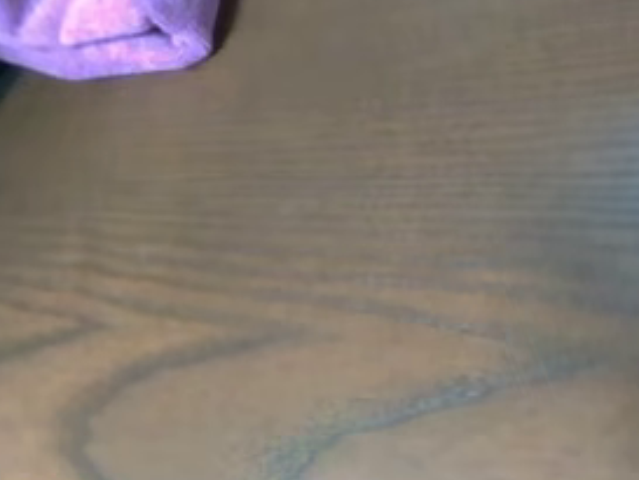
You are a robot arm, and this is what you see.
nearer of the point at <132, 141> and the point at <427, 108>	The point at <427, 108>.
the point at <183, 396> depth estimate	28.2cm.
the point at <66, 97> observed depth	38.0cm.
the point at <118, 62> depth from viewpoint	35.0cm.
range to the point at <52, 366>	31.6cm.
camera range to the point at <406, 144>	28.1cm.
